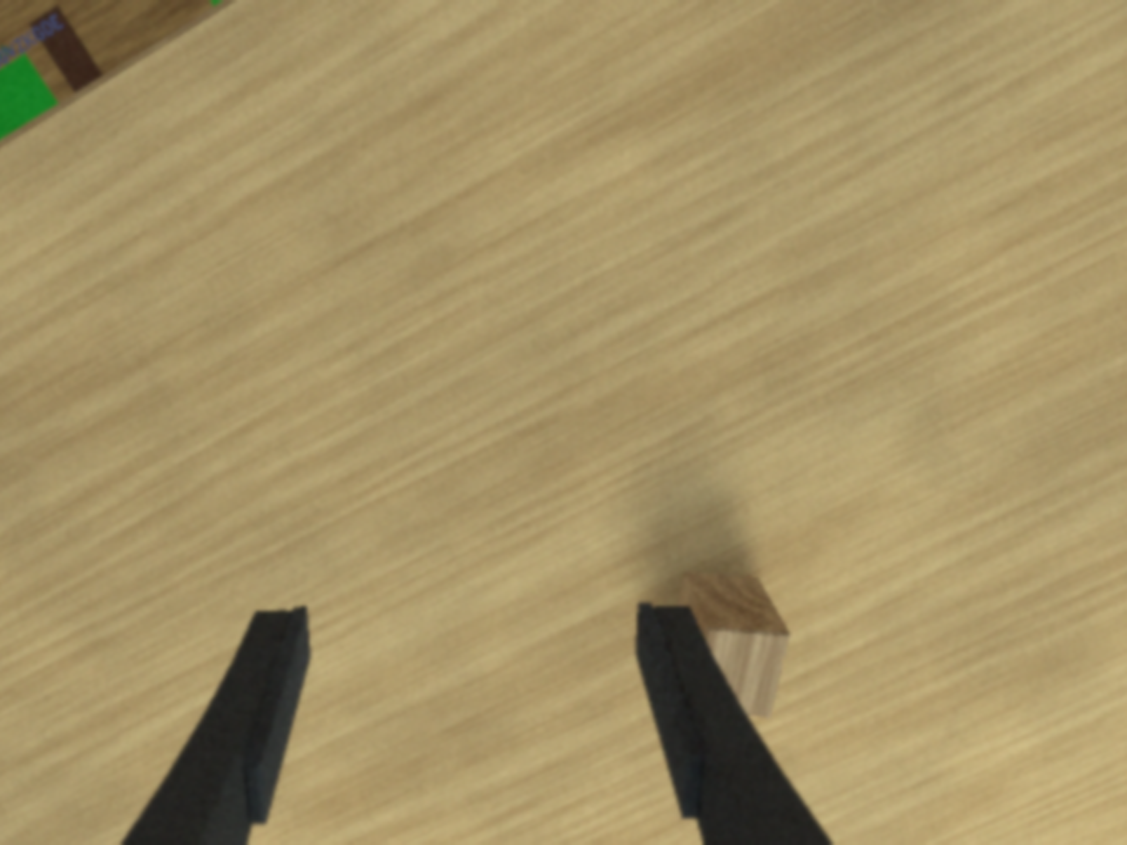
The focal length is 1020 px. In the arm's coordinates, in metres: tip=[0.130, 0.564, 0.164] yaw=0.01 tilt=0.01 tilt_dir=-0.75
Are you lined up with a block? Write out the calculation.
Block: pixel (740, 634)
Spot straight below the gripper: (465, 351)
Error right in the picture ≈ 0.075 m
Error up in the picture ≈ -0.074 m
Picture right, in the arm's axes = (cos(yaw), sin(yaw)) = (cos(0.01), sin(0.01)) = (1.000, 0.010)
Picture up, in the arm's axes = (-sin(yaw), cos(yaw)) = (-0.010, 1.000)
Move = error right × picture right + error up × picture up = 0.075 × (1.000, 0.010) + (-0.074) × (-0.010, 1.000) = (0.076, -0.073) m
Target = tip + move = (0.130, 0.564) + (0.076, -0.073) = (0.206, 0.491) m
Length of the move = √(0.076² + (-0.073)²) = 0.105 m
Lined up (within 0.02 m)? 0.105 ≥ 0.02, so no
